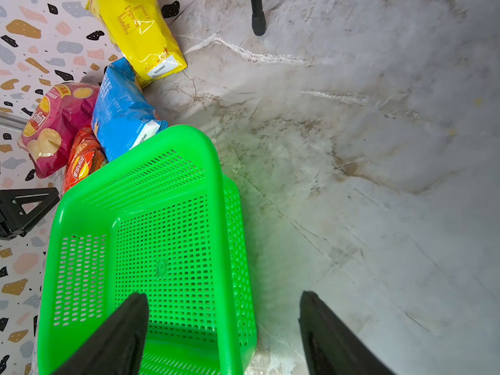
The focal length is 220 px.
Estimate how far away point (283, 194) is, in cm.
24.6
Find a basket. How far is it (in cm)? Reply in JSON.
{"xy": [148, 227], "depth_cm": 37.2}
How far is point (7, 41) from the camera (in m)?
0.498
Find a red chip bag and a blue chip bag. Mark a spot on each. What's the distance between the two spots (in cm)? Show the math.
Red chip bag: at (63, 114), depth ≈ 46.1 cm
Blue chip bag: at (124, 122), depth ≈ 35.6 cm
Offset in the image plane ≈ 18.1 cm
Depth offset = 46.1 − 35.6 = 10.5 cm
Distance = √(offset in the image plane² + depth offset²) = √(18.1² + 10.5²) = 20.9 cm
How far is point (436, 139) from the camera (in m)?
0.176
